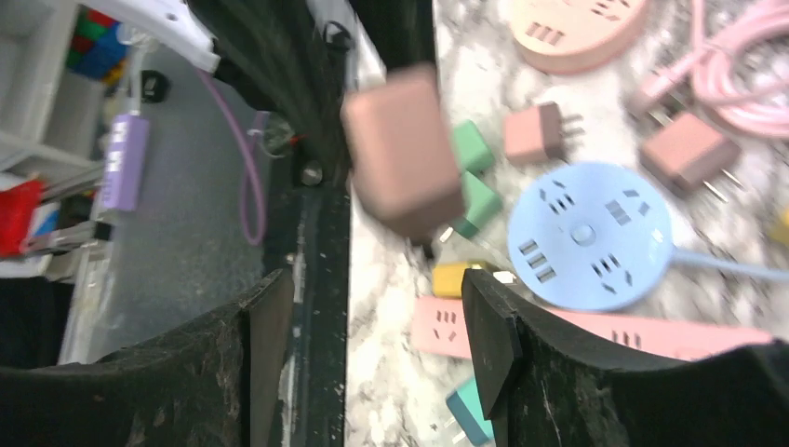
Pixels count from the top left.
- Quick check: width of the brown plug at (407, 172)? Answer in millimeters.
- About 27 mm across.
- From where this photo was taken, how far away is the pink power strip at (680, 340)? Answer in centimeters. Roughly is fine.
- The depth is 24 cm.
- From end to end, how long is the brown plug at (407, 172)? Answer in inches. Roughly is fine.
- Best guess, 2 in.
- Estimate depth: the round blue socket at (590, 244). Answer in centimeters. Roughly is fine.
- 28 cm.
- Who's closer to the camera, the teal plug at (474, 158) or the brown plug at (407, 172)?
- The brown plug is the nearer one.
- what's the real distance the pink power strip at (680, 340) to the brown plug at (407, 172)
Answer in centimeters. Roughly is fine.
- 23 cm
